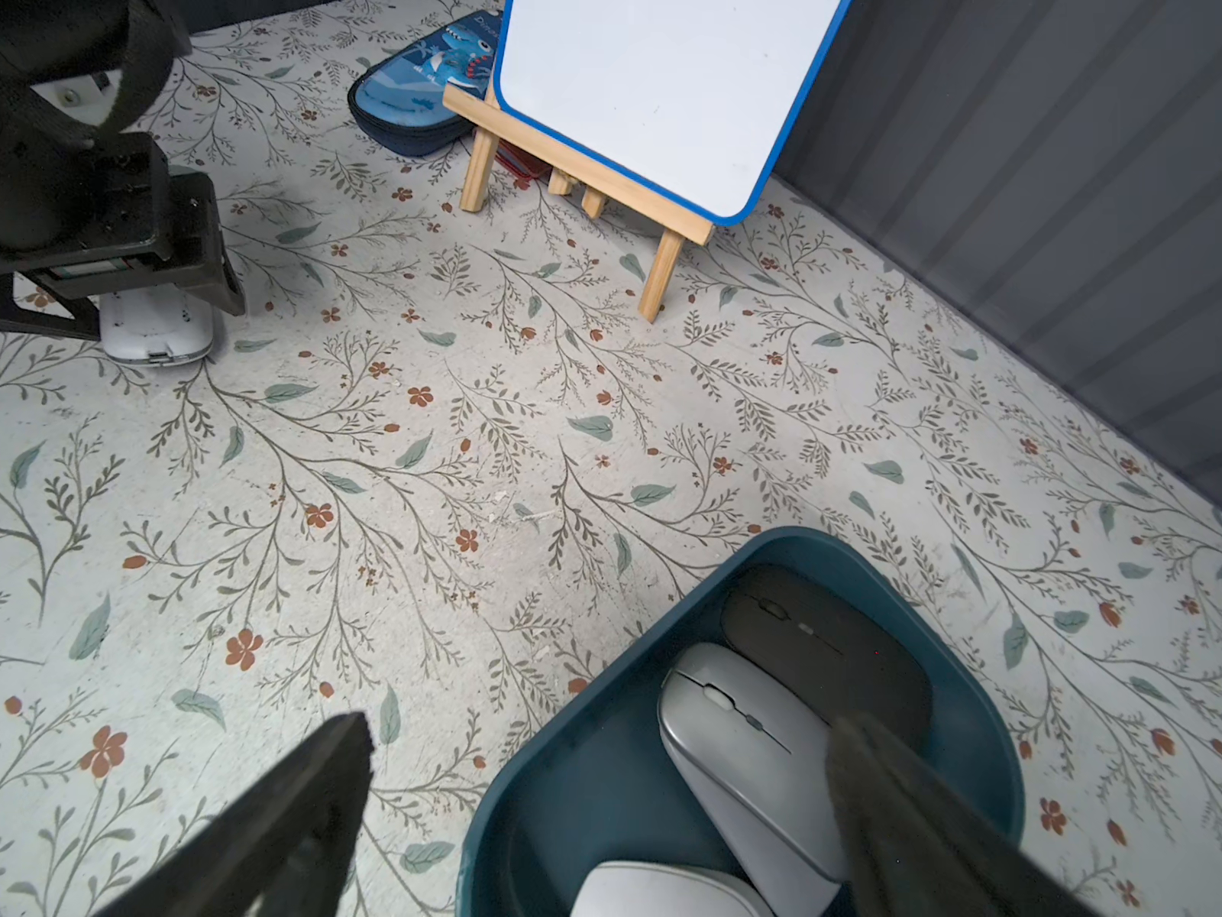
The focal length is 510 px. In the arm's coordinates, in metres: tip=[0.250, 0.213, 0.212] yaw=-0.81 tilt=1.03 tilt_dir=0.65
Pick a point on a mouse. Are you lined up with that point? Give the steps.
Mouse: pixel (793, 628)
Spot straight below the gripper: (542, 774)
Gap right in the picture ≈ 0.126 m
Gap up in the picture ≈ 0.063 m
Picture right, in the arm's axes = (cos(yaw), sin(yaw)) = (cos(-0.81), sin(-0.81)) = (0.689, -0.724)
Picture up, in the arm's axes = (-sin(yaw), cos(yaw)) = (0.724, 0.689)
Move = gap right × picture right + gap up × picture up = 0.126 × (0.689, -0.724) + 0.063 × (0.724, 0.689) = (0.132, -0.048) m
New position = tip + move = (0.250, 0.213) + (0.132, -0.048) = (0.382, 0.165) m
Length of the move = √(0.132² + (-0.048)²) = 0.140 m
Lined up (within 0.02 m)? 0.140 ≥ 0.02, so no
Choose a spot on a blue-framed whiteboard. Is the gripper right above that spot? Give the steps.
Blue-framed whiteboard: pixel (671, 87)
Spot straight below the gripper: (542, 774)
Gap right in the picture ≈ 0.049 m
Gap up in the picture ≈ 0.356 m
Picture right, in the arm's axes = (cos(yaw), sin(yaw)) = (cos(-0.81), sin(-0.81)) = (0.689, -0.724)
Picture up, in the arm's axes = (-sin(yaw), cos(yaw)) = (0.724, 0.689)
Move = gap right × picture right + gap up × picture up = 0.049 × (0.689, -0.724) + 0.356 × (0.724, 0.689) = (0.292, 0.210) m
New position = tip + move = (0.250, 0.213) + (0.292, 0.210) = (0.542, 0.423) m
Length of the move = √(0.292² + 0.210²) = 0.360 m
Lined up (within 0.02 m)? 0.360 ≥ 0.02, so no
